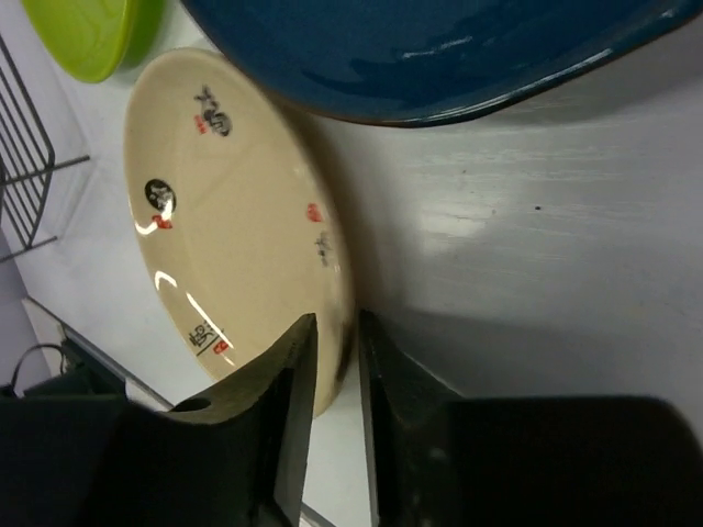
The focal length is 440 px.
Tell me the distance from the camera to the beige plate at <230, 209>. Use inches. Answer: 7.3 inches.
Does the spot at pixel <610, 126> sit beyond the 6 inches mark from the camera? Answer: No.
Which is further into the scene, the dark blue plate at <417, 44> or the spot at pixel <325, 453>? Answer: The spot at pixel <325, 453>.
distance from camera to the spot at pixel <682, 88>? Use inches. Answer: 3.1 inches.
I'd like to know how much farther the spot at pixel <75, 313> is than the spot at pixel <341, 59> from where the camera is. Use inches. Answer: 14.0 inches.
